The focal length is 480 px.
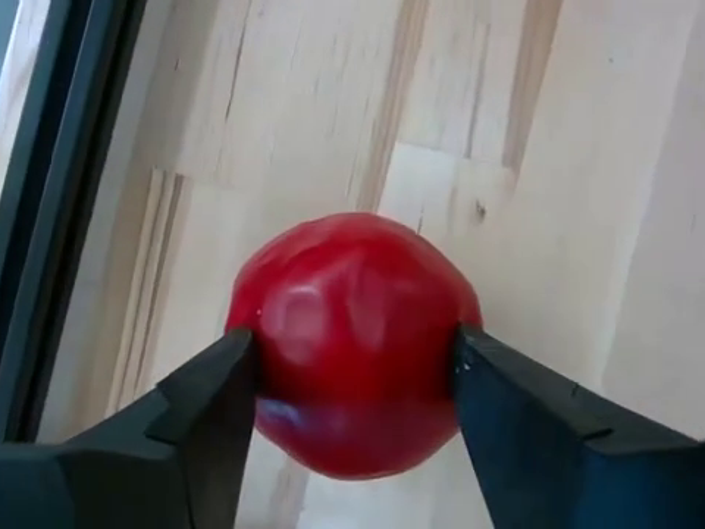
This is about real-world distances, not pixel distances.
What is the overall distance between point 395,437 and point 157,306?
0.285 feet

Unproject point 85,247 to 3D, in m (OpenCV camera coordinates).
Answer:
(-0.085, -0.005, 0.145)

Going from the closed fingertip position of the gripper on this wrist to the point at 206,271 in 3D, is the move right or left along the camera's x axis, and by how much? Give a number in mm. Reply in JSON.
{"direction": "left", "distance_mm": 47}

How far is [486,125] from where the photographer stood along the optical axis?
0.152 m

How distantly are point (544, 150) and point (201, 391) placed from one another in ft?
0.423

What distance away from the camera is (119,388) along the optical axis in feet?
0.482

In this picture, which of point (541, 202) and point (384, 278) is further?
point (541, 202)

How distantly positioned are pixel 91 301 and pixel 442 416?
0.369 ft

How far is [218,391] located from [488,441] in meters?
0.049

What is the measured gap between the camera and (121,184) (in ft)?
0.477

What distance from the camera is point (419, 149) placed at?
151 millimetres

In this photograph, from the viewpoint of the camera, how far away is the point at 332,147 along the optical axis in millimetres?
149

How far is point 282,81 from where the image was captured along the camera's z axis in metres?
0.148

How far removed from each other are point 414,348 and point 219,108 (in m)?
0.098

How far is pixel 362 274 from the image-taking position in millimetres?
101

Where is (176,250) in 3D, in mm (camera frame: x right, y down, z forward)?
(-56, -4, 147)

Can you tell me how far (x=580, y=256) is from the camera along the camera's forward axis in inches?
6.10

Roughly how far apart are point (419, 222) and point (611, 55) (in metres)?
0.079

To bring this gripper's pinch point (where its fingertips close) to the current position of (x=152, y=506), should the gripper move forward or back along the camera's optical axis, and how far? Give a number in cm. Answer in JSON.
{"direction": "back", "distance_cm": 5.9}

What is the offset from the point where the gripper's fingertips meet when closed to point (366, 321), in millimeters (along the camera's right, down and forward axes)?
(2, -8, -11)

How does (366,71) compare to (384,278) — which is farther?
(366,71)

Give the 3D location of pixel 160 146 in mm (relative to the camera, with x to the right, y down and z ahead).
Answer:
(-61, -37, 146)

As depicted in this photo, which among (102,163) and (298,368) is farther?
(102,163)

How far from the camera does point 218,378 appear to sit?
0.250 ft

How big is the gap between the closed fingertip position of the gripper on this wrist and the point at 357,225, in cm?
2.9
